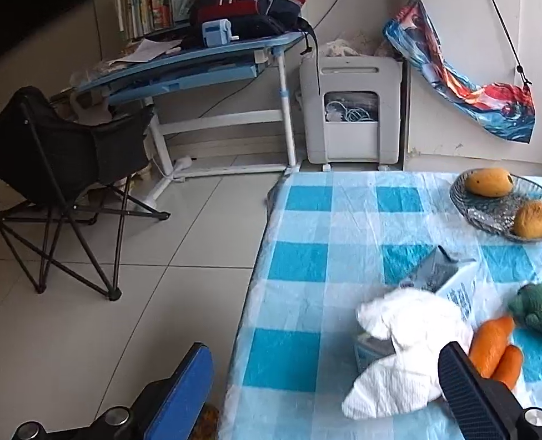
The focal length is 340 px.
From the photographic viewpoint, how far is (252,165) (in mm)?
1498

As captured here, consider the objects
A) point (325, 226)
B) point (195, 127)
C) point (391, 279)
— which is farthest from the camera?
point (195, 127)

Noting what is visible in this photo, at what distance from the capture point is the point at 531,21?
78.9cm

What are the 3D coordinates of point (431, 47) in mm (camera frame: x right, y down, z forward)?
(494, -584, 931)

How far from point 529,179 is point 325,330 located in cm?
40.2

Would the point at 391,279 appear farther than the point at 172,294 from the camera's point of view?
No

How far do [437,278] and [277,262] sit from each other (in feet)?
0.52

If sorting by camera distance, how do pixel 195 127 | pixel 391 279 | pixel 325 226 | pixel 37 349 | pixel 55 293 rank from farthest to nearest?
1. pixel 195 127
2. pixel 55 293
3. pixel 37 349
4. pixel 325 226
5. pixel 391 279

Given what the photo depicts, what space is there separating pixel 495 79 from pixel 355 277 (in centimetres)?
110.8

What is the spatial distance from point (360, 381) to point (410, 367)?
30 millimetres

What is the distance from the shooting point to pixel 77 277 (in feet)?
3.10

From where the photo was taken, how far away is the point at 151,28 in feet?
3.97

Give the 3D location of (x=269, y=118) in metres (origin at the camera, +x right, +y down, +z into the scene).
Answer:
(-0.013, -0.393, 1.289)

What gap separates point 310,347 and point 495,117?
1145 millimetres

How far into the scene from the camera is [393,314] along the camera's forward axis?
0.18m

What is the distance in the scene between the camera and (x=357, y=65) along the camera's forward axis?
42.46 inches

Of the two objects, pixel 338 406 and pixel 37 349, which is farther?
pixel 37 349

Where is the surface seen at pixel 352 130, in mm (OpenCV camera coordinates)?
(296, -339, 1226)

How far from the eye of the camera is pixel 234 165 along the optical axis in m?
1.53

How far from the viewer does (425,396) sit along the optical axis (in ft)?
0.55

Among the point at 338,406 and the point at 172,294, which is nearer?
the point at 338,406

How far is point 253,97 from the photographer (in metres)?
1.41

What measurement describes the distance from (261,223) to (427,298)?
38.27 inches
